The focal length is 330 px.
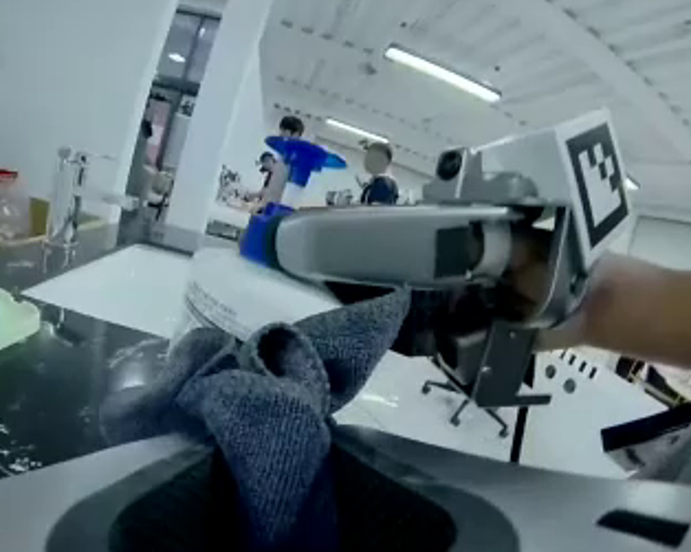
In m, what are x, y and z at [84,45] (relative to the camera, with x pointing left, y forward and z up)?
(0.920, 0.830, 0.873)

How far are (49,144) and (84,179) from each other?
864 millimetres

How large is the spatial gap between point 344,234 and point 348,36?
3.770 meters

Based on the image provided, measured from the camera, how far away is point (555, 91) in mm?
2856

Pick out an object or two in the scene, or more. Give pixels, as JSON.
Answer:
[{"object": "cloth", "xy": [271, 379]}]

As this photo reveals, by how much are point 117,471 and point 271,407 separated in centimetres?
4.2

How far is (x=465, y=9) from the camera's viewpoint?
2.167 m

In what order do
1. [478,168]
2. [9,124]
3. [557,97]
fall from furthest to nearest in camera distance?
1. [557,97]
2. [9,124]
3. [478,168]

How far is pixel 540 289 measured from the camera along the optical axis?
15.4 cm

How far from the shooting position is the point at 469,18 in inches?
88.89

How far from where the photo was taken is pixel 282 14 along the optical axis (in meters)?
2.783

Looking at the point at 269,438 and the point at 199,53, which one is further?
the point at 199,53

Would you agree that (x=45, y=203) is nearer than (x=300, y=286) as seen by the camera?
No

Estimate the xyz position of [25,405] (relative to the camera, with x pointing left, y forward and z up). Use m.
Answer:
(0.210, 0.152, -0.092)

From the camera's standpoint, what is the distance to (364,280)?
0.406 feet

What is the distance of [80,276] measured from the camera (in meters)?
0.384

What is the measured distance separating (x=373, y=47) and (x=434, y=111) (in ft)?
4.402

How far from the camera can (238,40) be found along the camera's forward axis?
1.666 m
